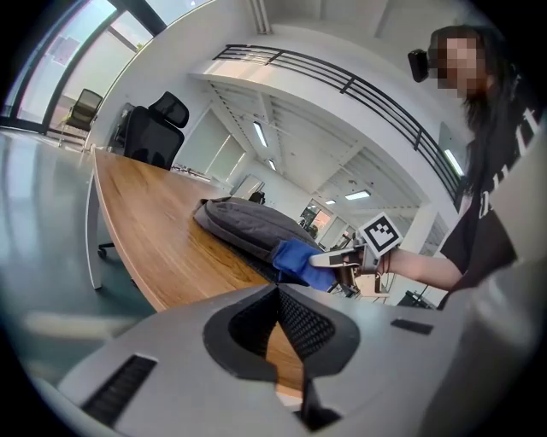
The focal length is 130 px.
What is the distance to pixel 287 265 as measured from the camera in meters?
0.293

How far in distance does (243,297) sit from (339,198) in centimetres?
494.2

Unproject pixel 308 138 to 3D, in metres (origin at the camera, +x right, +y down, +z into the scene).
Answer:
(0.774, -1.885, 2.659)

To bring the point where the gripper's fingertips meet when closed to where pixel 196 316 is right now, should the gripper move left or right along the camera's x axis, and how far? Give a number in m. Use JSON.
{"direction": "left", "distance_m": 0.051}

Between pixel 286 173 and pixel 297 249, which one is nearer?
pixel 297 249

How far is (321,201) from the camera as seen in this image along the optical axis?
14.038 ft

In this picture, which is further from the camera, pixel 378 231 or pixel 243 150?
pixel 243 150

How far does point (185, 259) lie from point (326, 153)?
10.975 feet

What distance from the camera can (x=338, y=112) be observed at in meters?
1.382

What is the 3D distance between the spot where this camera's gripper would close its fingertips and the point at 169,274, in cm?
18.1

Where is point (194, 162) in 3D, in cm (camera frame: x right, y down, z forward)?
(-262.9, -186.3, 359.4)

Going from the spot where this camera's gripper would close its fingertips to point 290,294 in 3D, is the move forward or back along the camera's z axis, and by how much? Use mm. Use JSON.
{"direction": "back", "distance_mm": 22}

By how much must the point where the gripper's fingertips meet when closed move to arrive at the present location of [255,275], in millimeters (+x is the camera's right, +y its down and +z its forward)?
(-59, 86, 197)

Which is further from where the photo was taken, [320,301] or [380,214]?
[380,214]

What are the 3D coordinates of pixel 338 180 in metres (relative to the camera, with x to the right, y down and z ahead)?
(1.910, -1.190, 3.586)

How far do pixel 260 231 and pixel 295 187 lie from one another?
14.102 feet

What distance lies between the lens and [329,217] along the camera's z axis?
4281 millimetres

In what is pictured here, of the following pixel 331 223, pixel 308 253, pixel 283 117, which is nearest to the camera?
pixel 308 253

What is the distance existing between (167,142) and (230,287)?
1177mm

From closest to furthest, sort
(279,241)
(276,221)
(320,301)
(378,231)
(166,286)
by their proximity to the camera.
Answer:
(320,301)
(166,286)
(378,231)
(279,241)
(276,221)

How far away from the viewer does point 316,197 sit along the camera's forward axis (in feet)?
14.097

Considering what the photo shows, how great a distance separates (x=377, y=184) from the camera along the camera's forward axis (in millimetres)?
2500

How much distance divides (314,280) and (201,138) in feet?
15.002

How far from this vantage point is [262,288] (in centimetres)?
9.8

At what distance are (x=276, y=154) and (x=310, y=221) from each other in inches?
104.77

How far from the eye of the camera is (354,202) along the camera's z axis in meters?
4.097

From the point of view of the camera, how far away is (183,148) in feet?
9.628
